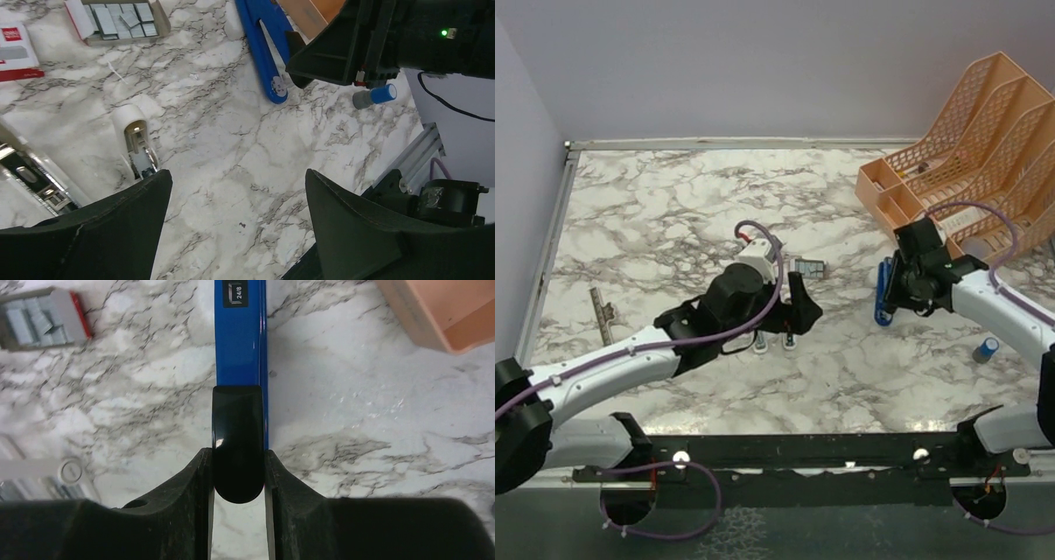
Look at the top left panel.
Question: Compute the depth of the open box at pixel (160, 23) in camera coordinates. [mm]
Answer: 263 millimetres

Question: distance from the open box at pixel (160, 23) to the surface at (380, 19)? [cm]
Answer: 20.9 centimetres

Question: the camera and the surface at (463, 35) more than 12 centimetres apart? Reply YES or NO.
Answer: YES

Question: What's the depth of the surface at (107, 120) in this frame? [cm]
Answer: 23.6 centimetres

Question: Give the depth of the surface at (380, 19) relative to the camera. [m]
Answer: 0.200 metres

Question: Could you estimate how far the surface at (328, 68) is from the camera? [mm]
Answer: 247 millimetres

